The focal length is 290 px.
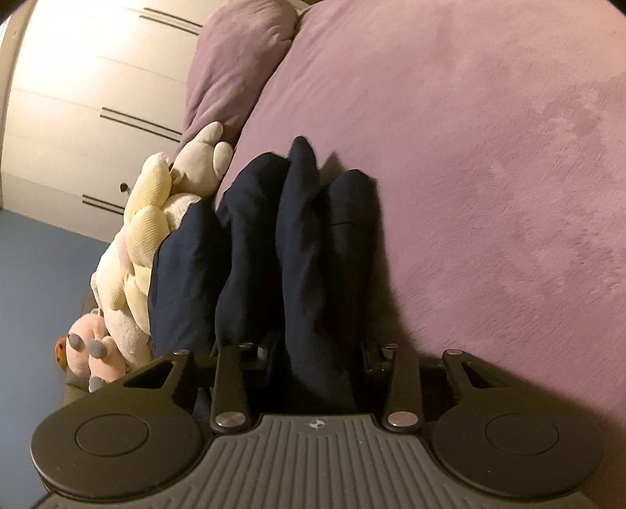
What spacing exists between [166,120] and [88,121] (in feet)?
2.210

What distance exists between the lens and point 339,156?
240 mm

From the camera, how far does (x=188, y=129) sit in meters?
0.712

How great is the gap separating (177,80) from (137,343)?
1.710 meters

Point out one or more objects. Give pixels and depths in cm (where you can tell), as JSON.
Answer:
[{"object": "pink plush toy", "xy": [94, 352], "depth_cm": 92.2}, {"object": "pale wardrobe", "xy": [86, 98]}]

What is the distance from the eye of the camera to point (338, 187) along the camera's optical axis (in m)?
0.168

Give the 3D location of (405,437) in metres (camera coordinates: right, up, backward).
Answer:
(0.018, -0.035, -0.050)

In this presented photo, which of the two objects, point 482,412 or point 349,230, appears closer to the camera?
point 482,412

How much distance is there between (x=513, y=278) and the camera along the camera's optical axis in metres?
0.095

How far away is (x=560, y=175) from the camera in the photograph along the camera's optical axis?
82 mm

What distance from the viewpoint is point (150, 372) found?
0.242 ft

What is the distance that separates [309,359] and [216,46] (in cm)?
77.1

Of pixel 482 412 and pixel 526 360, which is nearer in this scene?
pixel 482 412

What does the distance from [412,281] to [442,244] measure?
25mm

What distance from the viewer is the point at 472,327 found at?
0.352 ft

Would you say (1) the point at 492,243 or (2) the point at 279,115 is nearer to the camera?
(1) the point at 492,243

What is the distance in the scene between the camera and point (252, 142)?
53.0 centimetres

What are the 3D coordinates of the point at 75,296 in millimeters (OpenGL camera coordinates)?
(-2008, -259, -1802)
